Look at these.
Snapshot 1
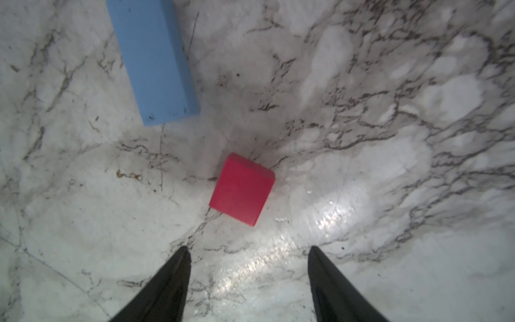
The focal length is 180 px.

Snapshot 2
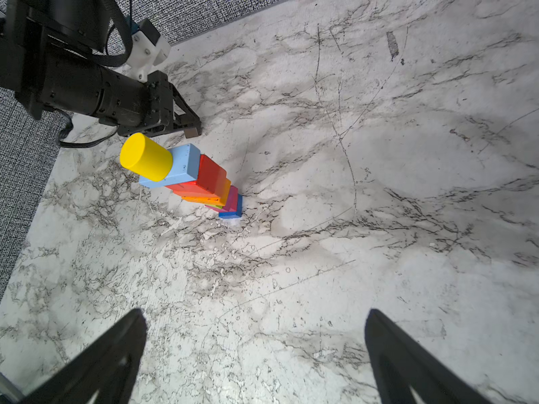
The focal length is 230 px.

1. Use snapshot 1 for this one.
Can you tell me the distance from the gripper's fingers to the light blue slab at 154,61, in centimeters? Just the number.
10.7
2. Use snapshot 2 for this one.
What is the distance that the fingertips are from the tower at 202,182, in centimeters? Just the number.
14.5
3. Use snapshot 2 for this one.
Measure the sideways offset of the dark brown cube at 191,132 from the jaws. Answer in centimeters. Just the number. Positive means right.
-10.9
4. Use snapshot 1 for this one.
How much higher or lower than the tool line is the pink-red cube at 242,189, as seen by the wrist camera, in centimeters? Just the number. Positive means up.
+2.6
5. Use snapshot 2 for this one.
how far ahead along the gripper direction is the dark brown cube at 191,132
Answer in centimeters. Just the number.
34.2
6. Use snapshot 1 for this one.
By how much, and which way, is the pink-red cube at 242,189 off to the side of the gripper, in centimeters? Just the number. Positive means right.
-0.3
